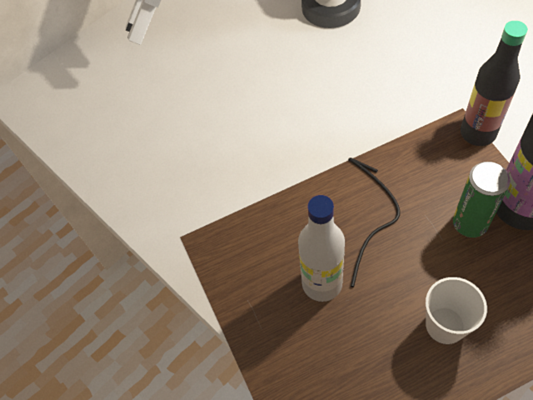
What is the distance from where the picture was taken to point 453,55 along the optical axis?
1.10 metres

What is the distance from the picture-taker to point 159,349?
167.1 cm

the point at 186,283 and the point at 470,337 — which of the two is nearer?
the point at 470,337

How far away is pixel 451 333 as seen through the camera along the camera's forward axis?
0.77 meters

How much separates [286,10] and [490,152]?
48.6 cm

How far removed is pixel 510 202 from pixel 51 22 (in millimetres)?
877

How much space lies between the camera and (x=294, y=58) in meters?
1.13

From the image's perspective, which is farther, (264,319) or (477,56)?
(477,56)

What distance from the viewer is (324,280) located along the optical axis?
2.679ft

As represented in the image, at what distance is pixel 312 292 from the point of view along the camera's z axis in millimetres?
863

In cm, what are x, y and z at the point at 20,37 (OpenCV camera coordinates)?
(-45.5, -29.9, 111.9)

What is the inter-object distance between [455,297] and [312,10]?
1.974ft

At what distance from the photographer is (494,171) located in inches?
32.11

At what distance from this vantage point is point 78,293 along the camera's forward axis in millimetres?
1776

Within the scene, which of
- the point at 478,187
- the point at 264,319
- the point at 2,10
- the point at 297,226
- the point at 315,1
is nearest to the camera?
the point at 478,187

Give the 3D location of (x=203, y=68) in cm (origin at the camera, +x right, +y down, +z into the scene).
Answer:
(-11.8, -24.5, 113.4)

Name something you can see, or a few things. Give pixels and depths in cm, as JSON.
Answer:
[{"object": "bottle", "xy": [321, 252], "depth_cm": 75.4}]

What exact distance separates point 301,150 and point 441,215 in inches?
9.97
